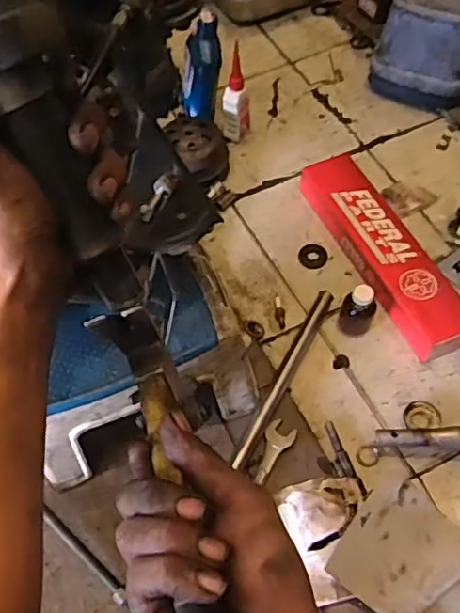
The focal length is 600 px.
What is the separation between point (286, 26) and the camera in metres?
1.44

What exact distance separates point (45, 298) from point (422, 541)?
662 mm

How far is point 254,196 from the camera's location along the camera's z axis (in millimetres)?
1167

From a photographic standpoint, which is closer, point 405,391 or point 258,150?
point 405,391

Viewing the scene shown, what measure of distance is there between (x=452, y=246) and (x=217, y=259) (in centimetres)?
41.2

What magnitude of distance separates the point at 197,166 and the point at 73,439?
559 mm

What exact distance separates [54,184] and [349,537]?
61.2cm

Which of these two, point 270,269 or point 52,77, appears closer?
point 52,77

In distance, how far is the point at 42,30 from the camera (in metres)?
0.29

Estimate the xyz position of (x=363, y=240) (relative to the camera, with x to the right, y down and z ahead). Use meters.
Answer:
(0.224, -0.109, 1.034)

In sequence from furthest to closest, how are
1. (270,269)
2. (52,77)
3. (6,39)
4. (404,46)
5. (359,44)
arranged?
(359,44)
(404,46)
(270,269)
(52,77)
(6,39)

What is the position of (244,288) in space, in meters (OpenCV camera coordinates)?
(0.024, -0.030, 1.040)

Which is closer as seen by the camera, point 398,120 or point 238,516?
point 238,516

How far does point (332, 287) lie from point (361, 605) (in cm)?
51.7

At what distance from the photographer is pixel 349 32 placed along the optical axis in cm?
142.3

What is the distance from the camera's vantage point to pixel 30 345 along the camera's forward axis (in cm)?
31.6

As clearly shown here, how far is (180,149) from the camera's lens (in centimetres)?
111.7

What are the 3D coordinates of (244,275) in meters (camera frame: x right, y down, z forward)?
(0.024, -0.053, 1.051)

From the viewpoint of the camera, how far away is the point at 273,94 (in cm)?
131.2

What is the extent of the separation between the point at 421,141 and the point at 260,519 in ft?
3.71

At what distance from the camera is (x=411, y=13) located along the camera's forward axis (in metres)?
1.15

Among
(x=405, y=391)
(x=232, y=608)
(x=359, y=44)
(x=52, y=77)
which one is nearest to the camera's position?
(x=232, y=608)

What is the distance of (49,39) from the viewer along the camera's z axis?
0.29m
